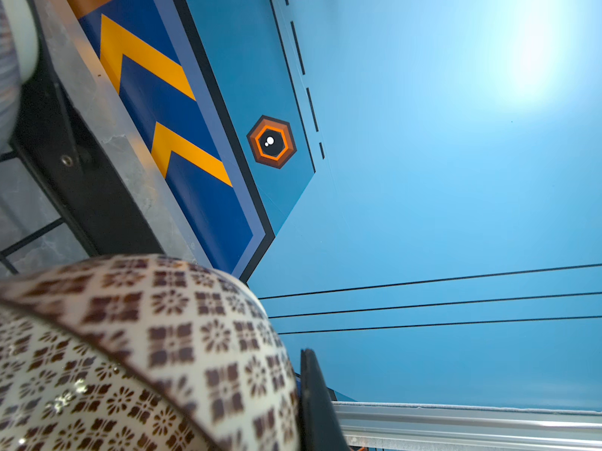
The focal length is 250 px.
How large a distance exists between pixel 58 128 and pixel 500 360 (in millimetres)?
485

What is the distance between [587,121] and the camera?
0.649 ft

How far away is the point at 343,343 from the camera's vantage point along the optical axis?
0.376 metres

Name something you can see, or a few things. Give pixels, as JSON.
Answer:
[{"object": "brown-patterned bowl", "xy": [117, 351]}]

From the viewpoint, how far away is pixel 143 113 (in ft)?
0.780

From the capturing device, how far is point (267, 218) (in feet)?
0.926

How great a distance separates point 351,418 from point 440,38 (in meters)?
0.507

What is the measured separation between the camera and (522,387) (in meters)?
0.366

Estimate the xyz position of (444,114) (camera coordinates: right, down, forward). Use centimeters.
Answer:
(11.6, -8.5, 20.7)

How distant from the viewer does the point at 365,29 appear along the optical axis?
185 mm

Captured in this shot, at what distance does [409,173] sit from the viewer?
0.773ft

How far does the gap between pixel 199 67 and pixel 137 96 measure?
2.77 inches

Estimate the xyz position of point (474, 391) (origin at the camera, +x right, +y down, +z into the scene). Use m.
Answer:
(0.255, 0.228, 0.388)

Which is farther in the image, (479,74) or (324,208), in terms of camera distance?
(324,208)

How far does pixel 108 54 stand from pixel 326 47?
0.191 m

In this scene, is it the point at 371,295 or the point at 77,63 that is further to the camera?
the point at 371,295

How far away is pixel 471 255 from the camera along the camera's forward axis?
0.887 ft

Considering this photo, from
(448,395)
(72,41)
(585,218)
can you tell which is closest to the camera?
(72,41)
